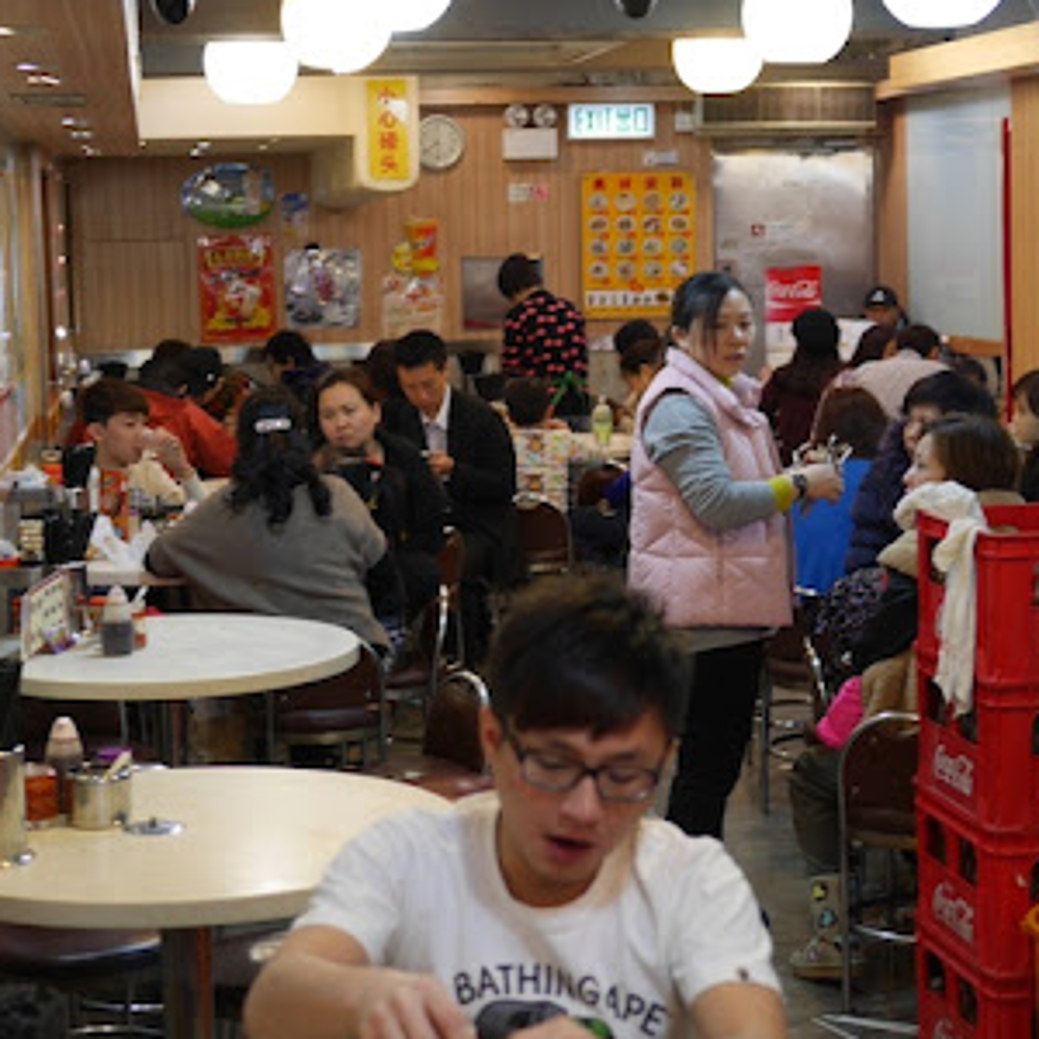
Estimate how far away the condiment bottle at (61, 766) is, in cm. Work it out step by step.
Endpoints: (64, 716), (64, 812)
True size ≈ 17.3 cm
Apparent size = 812 - 716 = 96 px
Focal length ≈ 2280 px
Distance from the camera = focal length × true size / apparent size = 2280 × 17.3 / 96 = 410.9 cm
